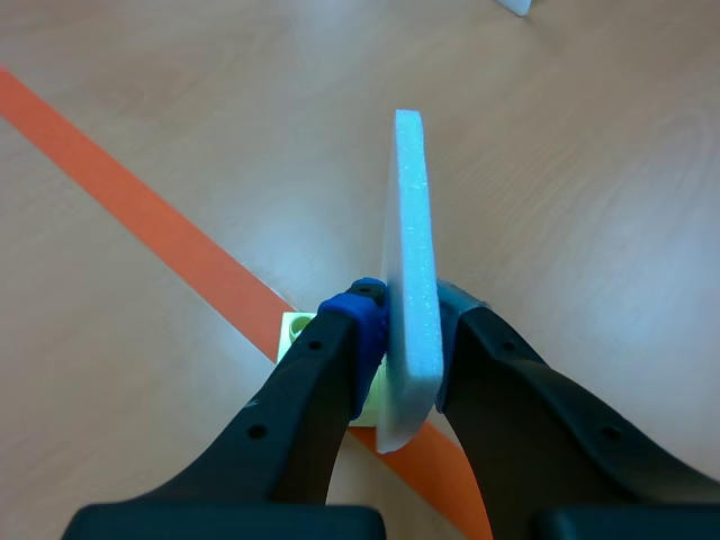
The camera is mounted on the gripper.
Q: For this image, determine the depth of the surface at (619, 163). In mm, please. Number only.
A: 229
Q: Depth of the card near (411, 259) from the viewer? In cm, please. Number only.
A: 9.4
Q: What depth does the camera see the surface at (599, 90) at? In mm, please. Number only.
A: 258
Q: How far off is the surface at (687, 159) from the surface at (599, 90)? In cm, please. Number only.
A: 6.3
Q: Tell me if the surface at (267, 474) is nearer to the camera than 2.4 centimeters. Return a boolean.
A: False
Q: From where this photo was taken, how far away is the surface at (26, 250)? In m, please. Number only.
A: 0.180
